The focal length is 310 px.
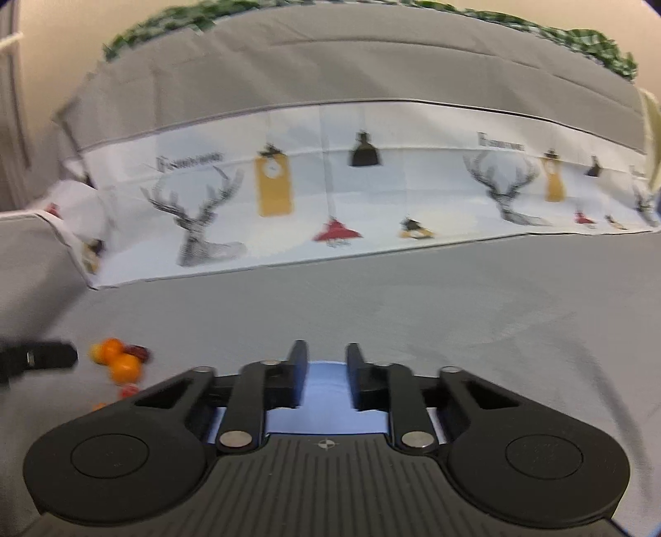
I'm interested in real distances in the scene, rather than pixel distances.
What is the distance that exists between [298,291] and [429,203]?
321 millimetres

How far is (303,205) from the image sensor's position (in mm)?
551

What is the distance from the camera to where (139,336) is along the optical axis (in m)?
0.365

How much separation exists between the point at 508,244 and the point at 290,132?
1.454 feet

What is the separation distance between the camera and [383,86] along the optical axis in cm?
48.0

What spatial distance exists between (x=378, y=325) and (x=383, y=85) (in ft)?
1.399

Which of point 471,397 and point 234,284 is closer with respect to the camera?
point 471,397

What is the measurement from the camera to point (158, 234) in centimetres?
53.0

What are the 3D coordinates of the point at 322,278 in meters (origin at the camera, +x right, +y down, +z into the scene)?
(-0.007, 0.001, 0.447)

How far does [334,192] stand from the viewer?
0.552 m

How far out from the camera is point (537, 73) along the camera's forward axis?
45.6 centimetres

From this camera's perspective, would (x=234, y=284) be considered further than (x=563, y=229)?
No

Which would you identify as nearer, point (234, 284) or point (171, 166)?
point (234, 284)

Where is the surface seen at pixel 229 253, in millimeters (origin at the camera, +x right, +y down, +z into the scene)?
(-169, -43, 512)

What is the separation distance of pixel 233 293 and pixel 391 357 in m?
0.240

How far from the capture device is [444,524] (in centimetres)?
3.5

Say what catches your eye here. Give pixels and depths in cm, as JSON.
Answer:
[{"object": "blue plate", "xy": [326, 388], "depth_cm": 27.7}]

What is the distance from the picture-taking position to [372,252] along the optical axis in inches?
19.32
